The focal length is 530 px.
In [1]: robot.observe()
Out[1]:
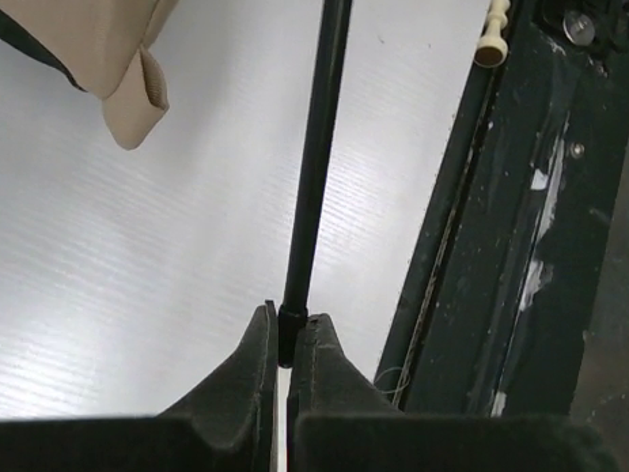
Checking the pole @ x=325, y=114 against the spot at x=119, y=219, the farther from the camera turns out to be the spot at x=119, y=219.
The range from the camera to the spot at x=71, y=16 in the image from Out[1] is 0.17m.
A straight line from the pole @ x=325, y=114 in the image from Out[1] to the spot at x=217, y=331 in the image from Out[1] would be 0.21m long.
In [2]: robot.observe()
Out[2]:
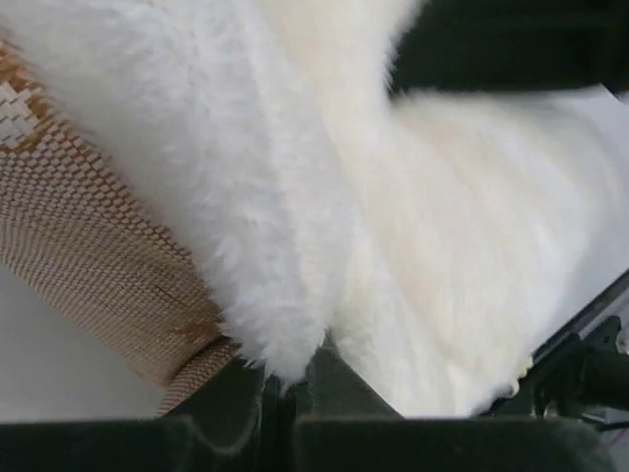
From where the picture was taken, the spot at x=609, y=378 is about 0.57m away.
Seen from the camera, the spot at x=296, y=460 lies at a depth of 0.03m.
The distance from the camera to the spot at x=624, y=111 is 0.68m.
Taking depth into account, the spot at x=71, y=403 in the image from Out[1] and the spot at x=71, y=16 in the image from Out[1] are 0.19m apart.
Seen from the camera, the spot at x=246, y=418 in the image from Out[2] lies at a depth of 0.08m.
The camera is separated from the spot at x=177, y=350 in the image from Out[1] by 0.29m.
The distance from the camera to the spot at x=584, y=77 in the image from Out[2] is 0.18m.
